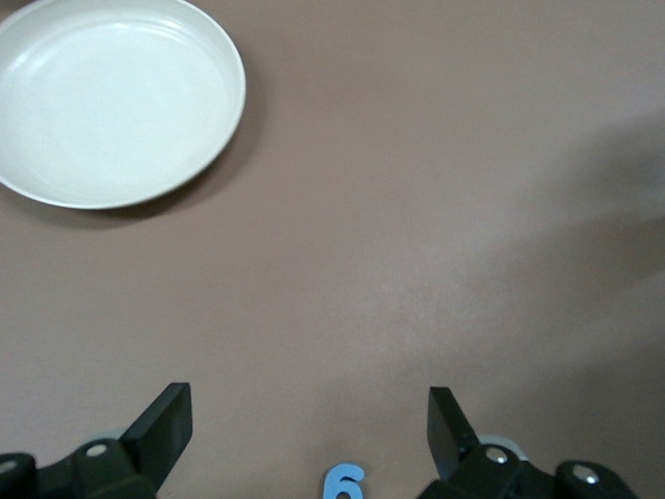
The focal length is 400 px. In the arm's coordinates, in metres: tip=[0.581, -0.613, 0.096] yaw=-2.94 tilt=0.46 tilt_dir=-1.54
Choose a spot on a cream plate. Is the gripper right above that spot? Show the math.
Cream plate: pixel (123, 90)
Going straight down, the gripper lands at: (307, 407)
Gap right in the image ≈ -0.150 m
Gap up in the image ≈ 0.238 m
Image right, in the arm's axes = (cos(yaw), sin(yaw)) = (cos(-2.94), sin(-2.94)) = (-0.980, -0.200)
Image up, in the arm's axes = (-sin(yaw), cos(yaw)) = (0.200, -0.980)
Move = gap right × image right + gap up × image up = -0.150 × (-0.980, -0.200) + 0.238 × (0.200, -0.980) = (0.195, -0.203) m
Goal = tip + move = (0.581, -0.613) + (0.195, -0.203) = (0.776, -0.816) m
Distance to move = √(0.195² + (-0.203)²) = 0.281 m
Lined up (within 0.02 m)? 0.281 ≥ 0.02, so no
